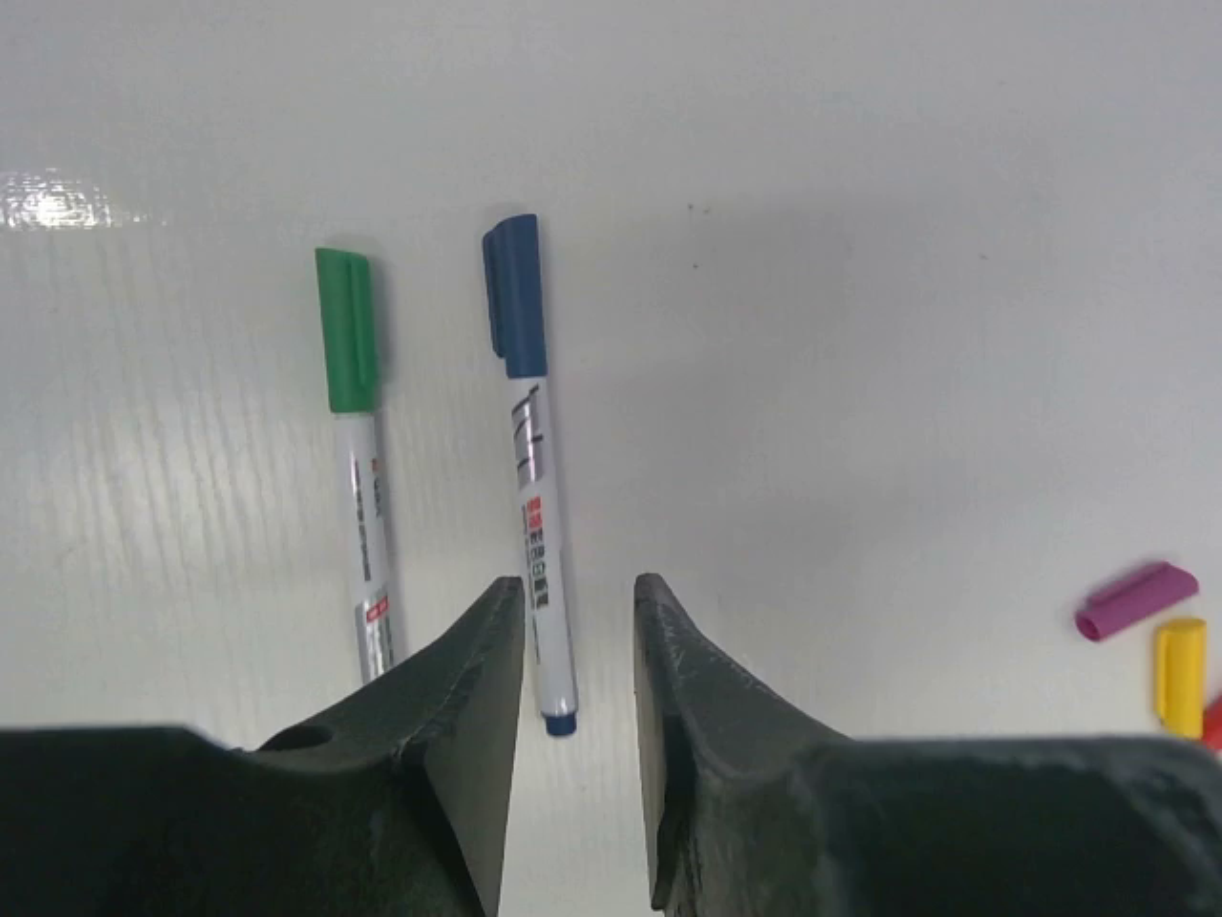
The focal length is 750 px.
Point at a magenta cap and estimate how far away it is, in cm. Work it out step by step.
Position in the image: (1156, 583)
Endpoints: (1124, 577), (1144, 618)
Size in the image = √((1144 − 1124)² + (618 − 577)²) = 46 px
Actual size ≈ 1.5 cm
Depth = focal length × actual size ÷ size in the image = 750 × 1.5 ÷ 46 = 24.5 cm
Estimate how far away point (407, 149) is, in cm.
19.0
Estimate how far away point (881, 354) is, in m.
0.226
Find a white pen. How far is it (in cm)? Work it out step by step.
Position in the image: (510, 247)
Endpoints: (508, 220), (552, 734)
Size in the image = √((552 − 508)² + (734 − 220)²) = 516 px
Actual size ≈ 13.9 cm
Depth = focal length × actual size ÷ size in the image = 750 × 13.9 ÷ 516 = 20.2 cm
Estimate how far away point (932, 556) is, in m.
0.237
